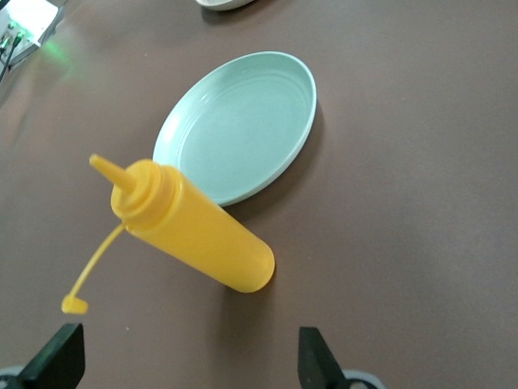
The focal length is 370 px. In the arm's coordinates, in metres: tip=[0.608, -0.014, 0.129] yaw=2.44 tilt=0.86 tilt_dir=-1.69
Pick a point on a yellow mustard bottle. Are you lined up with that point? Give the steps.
Yellow mustard bottle: pixel (197, 235)
Spot straight below the gripper: (304, 368)
Offset right in the image ≈ -0.023 m
Offset up in the image ≈ 0.070 m
Image right, in the arm's axes = (cos(yaw), sin(yaw)) = (cos(2.44), sin(2.44)) = (-0.764, 0.645)
Image up, in the arm's axes = (-sin(yaw), cos(yaw)) = (-0.645, -0.764)
Move = offset right × image right + offset up × image up = -0.023 × (-0.764, 0.645) + 0.070 × (-0.645, -0.764) = (-0.028, -0.068) m
Goal = tip + move = (0.608, -0.014) + (-0.028, -0.068) = (0.580, -0.082) m
Length of the move = √((-0.028)² + (-0.068)²) = 0.074 m
Lined up (within 0.02 m)? 0.074 ≥ 0.02, so no
